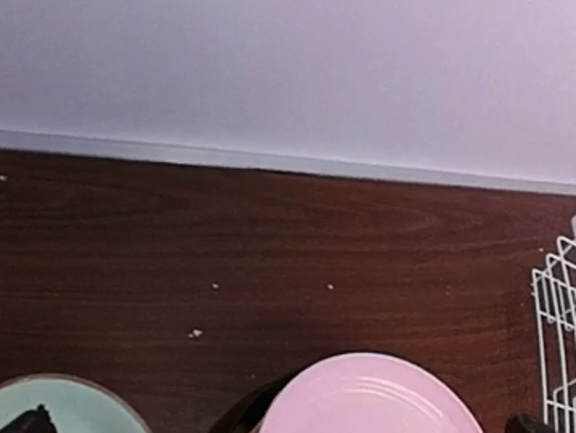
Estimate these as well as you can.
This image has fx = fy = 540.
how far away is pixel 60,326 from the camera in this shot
approx. 37.4 cm
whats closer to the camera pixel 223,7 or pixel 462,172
pixel 223,7
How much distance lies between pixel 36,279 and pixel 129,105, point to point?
approx. 18.4 cm
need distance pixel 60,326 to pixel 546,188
approx. 70.2 cm
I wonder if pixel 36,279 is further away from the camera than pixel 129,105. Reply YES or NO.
NO
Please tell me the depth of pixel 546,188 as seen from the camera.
approx. 77.0 cm
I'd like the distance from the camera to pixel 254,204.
approx. 51.8 cm
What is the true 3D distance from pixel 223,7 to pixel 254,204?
approx. 19.0 cm
